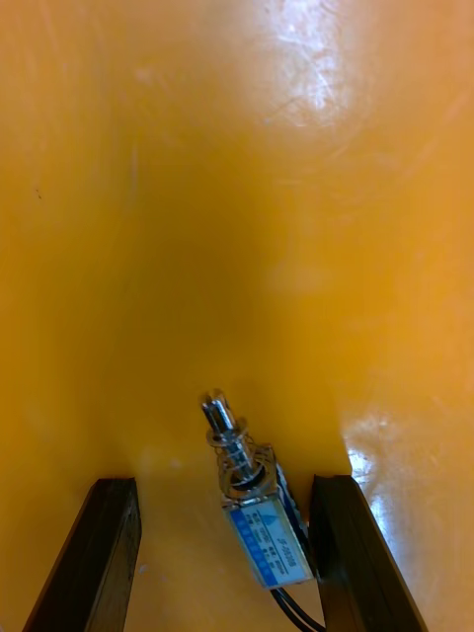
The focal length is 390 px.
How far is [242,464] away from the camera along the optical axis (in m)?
0.086

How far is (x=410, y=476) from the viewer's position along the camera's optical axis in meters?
0.101

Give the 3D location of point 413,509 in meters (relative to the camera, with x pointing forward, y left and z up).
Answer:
(0.105, -0.051, -0.055)

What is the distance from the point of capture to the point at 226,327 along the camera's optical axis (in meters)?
0.084

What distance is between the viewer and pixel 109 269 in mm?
79

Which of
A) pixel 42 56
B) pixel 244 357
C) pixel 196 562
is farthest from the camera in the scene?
pixel 196 562

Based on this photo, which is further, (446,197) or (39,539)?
(39,539)

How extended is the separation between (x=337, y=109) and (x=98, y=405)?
80 mm

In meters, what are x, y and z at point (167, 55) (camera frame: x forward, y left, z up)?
(0.066, 0.010, 0.043)

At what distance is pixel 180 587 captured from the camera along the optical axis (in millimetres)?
112

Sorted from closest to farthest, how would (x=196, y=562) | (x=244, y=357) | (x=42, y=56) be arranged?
(x=42, y=56), (x=244, y=357), (x=196, y=562)

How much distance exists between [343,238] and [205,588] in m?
0.107

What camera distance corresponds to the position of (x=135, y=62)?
0.218 ft

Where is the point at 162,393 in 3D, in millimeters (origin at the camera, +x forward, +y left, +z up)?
(89, 15, -20)

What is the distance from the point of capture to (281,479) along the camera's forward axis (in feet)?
0.308

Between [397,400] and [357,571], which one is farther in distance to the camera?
[397,400]

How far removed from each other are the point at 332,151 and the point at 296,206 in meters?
0.012

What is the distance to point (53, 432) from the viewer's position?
0.092 meters

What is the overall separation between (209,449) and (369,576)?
0.042 meters

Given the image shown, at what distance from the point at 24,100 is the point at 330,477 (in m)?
0.106

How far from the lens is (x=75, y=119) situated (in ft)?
0.227

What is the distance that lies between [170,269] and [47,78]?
0.040 m

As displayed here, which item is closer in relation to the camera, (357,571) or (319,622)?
(357,571)
